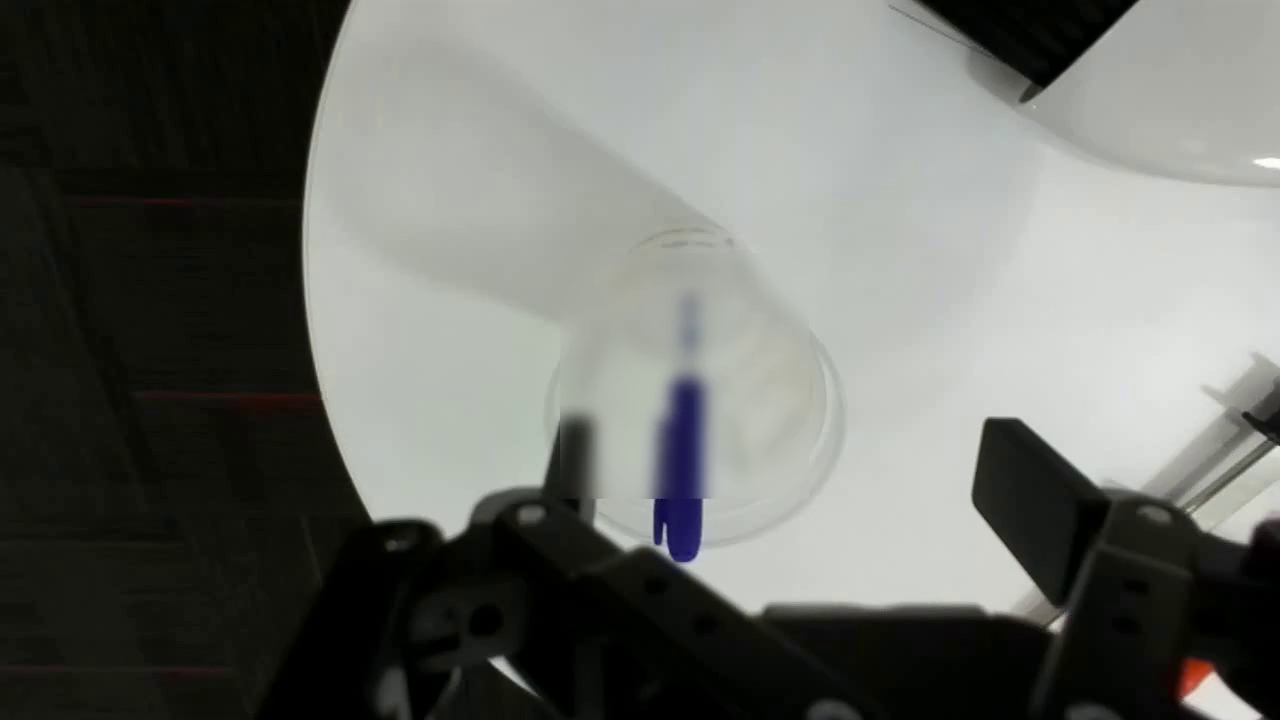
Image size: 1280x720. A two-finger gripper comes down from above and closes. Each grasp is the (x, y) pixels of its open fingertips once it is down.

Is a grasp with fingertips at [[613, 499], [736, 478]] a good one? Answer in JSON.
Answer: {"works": true}

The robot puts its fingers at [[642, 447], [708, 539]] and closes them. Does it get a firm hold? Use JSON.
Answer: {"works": true}

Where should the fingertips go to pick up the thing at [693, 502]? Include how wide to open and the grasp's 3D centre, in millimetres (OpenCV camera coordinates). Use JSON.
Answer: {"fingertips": [[644, 449], [728, 519]], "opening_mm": 53, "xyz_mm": [18, 51, 305]}

